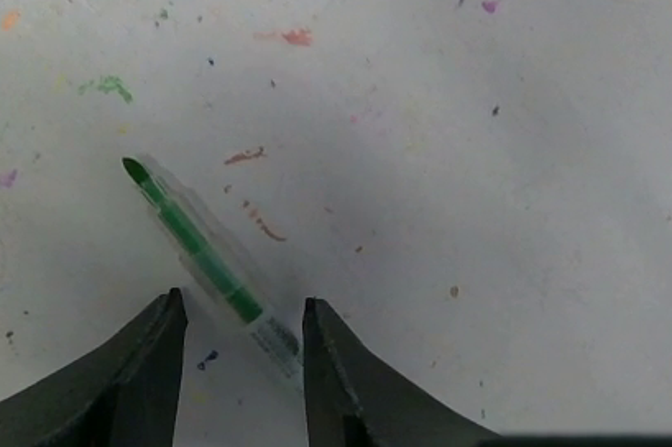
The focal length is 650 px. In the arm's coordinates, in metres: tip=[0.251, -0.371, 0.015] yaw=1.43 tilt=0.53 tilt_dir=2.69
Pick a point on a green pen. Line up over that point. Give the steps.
Green pen: at (217, 273)
Spot straight below the gripper: (240, 299)
Offset right in the image ~ -0.005 m
Offset up in the image ~ 0.007 m
Image right, in the arm's axes = (cos(yaw), sin(yaw)) = (cos(1.43), sin(1.43)) = (0.140, 0.990)
Image up, in the arm's axes = (-sin(yaw), cos(yaw)) = (-0.990, 0.140)
Move = offset right * image right + offset up * image up = -0.005 * (0.140, 0.990) + 0.007 * (-0.990, 0.140) = (-0.008, -0.004) m
New position = tip + move = (0.251, -0.371) + (-0.008, -0.004) = (0.243, -0.375) m
Distance to move = sqrt((-0.008)**2 + (-0.004)**2) = 0.009 m
Already lined up (within 0.02 m)? 0.009 < 0.02, so yes
